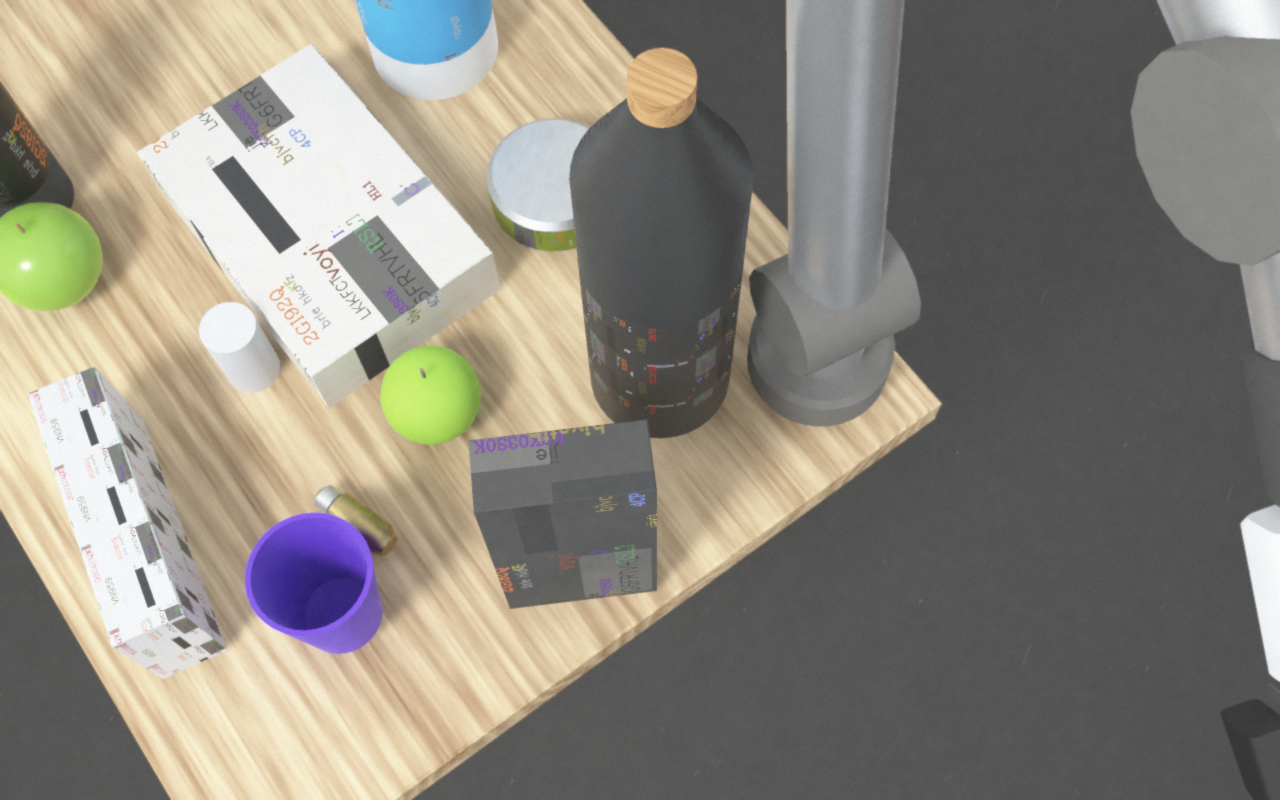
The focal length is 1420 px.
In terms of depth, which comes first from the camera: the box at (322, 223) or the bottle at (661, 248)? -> Comparing how far the box at (322, 223) and the bottle at (661, 248) are from the camera, the nearer is the bottle.
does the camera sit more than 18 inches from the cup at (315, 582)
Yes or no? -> Yes
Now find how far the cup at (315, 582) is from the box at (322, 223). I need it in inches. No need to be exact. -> The direct distance between the box at (322, 223) and the cup at (315, 582) works out to 9 inches.
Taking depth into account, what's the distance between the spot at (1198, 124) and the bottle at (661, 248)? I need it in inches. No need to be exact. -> The distance from the spot at (1198, 124) to the bottle at (661, 248) is 11 inches.
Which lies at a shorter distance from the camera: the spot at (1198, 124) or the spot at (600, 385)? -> Looking at the spot at (1198, 124) and the spot at (600, 385), the camera sits closer to the spot at (1198, 124).
